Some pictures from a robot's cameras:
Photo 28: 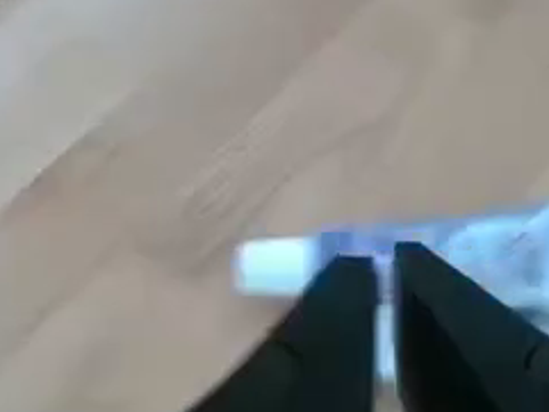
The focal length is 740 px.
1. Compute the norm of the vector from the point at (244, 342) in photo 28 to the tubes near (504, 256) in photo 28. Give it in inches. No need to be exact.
3
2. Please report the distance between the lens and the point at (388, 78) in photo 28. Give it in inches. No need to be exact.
10
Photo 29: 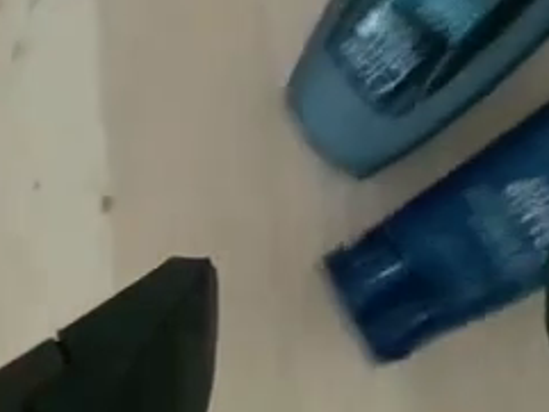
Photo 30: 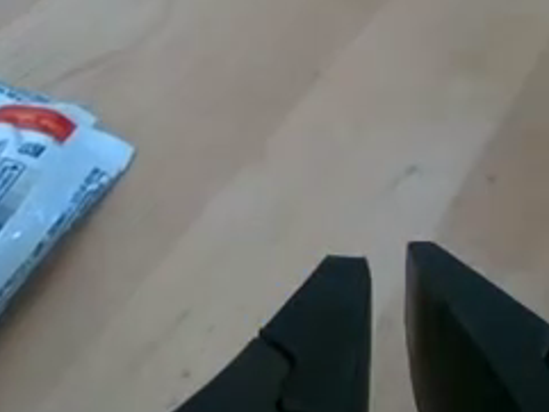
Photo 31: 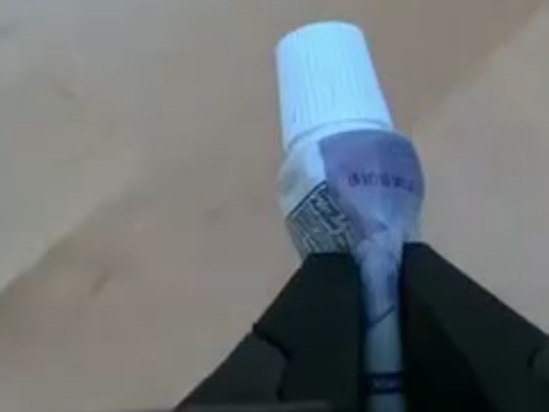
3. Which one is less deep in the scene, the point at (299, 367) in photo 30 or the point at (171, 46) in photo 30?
point at (299, 367) in photo 30
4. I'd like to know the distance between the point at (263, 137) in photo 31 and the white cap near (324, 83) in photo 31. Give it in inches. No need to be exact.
3
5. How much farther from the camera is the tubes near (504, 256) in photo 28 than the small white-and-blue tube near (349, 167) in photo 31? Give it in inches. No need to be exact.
4
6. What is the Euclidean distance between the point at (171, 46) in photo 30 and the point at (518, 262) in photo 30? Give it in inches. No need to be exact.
4
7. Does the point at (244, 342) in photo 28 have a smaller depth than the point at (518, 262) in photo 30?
Nope
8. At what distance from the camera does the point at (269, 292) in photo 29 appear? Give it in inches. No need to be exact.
8
